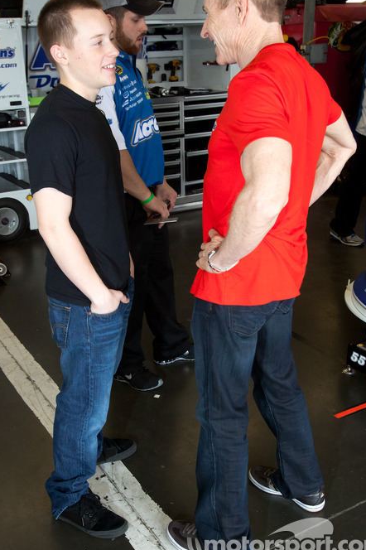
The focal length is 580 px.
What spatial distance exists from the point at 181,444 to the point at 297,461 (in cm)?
63

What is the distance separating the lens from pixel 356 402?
2.79 metres

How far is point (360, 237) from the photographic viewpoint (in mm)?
5236

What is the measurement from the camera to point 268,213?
1.38 m

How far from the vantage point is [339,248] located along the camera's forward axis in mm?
4937

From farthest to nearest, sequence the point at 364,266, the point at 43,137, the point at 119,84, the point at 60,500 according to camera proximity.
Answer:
1. the point at 364,266
2. the point at 119,84
3. the point at 60,500
4. the point at 43,137

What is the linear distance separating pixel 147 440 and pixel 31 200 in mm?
3344

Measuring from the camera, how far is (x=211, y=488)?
1799 millimetres

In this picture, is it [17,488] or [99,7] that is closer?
[99,7]

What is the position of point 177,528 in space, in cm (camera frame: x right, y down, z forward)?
(-2, 85, 200)

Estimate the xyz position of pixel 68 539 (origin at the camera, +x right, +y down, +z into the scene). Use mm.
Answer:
(-391, 900, 2019)

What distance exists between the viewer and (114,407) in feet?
9.16

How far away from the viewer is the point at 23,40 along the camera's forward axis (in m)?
5.69

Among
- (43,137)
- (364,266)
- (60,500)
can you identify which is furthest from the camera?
(364,266)

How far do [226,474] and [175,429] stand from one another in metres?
0.89

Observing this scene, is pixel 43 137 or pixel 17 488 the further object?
pixel 17 488

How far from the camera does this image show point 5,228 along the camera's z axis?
527cm

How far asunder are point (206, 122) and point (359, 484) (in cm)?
467

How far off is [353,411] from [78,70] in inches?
76.4

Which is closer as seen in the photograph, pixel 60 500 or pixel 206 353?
pixel 206 353

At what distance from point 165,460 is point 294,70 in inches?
65.0

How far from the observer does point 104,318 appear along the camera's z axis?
1807 millimetres

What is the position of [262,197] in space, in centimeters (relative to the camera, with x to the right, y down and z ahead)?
(18, -18, 135)
